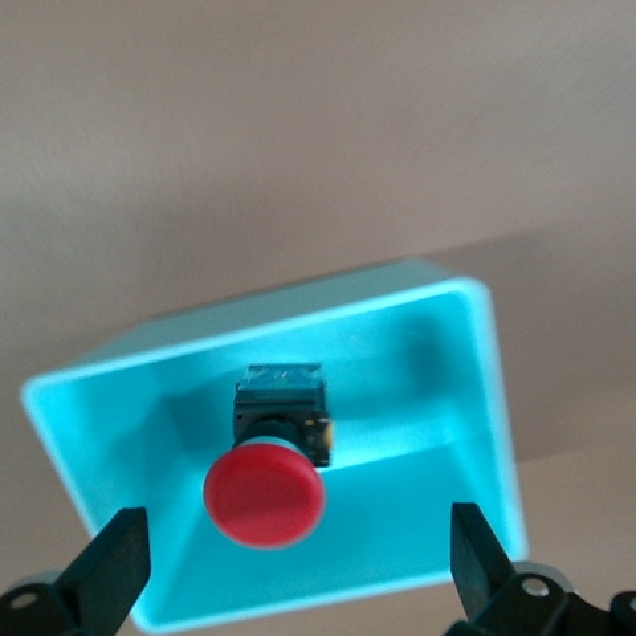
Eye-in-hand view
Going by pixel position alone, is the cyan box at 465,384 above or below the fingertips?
above

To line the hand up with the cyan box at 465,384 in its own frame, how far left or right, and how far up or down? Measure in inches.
2.3 right, 1.5 up

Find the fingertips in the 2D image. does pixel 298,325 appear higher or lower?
higher

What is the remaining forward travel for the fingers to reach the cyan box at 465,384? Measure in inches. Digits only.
1.1

